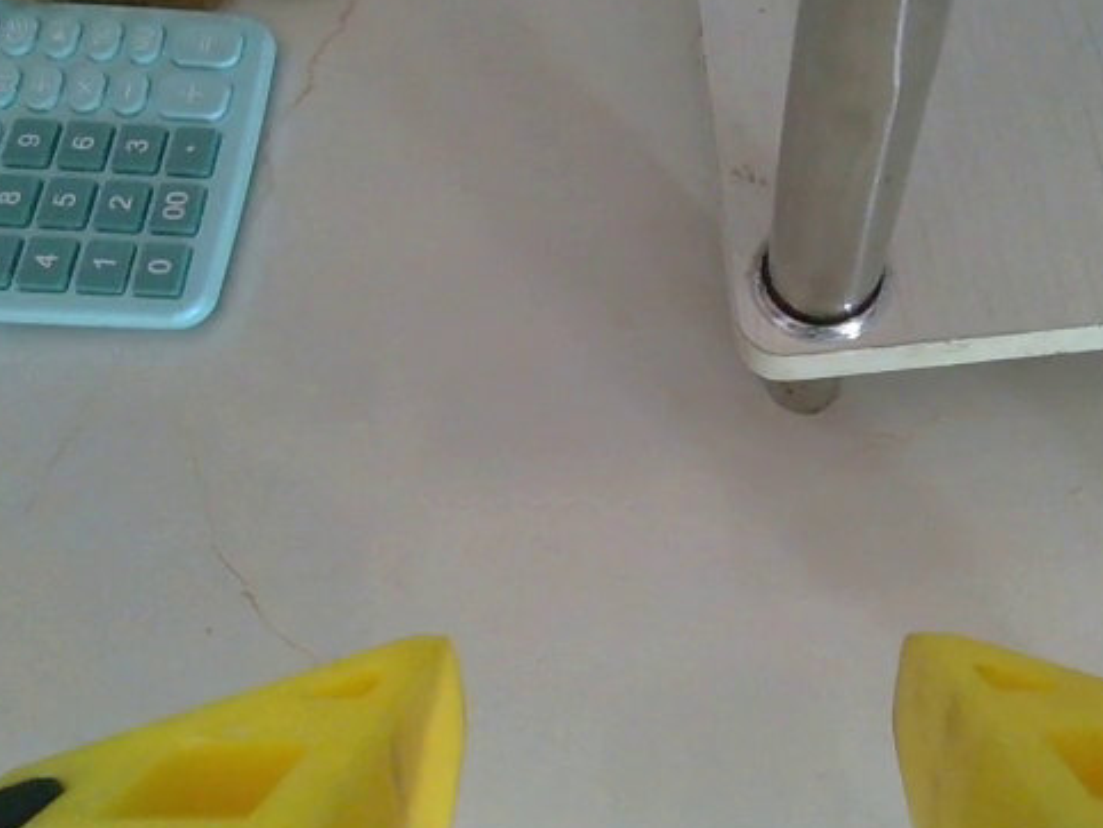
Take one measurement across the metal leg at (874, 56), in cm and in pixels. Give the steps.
True size ≈ 2.3 cm
Opposite edges: (796, 44), (934, 66)
Size in the image = √((934 - 796)² + (66 - 44)²) = 140 px
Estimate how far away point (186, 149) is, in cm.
29.0
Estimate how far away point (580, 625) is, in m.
0.240
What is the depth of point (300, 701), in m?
0.076
